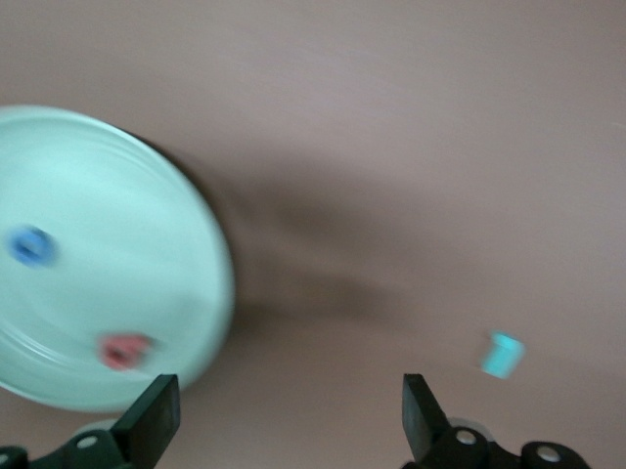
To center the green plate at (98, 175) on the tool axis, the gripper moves 0.13 meters left and 0.10 meters up.
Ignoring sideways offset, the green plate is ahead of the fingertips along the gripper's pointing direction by 0.08 meters.
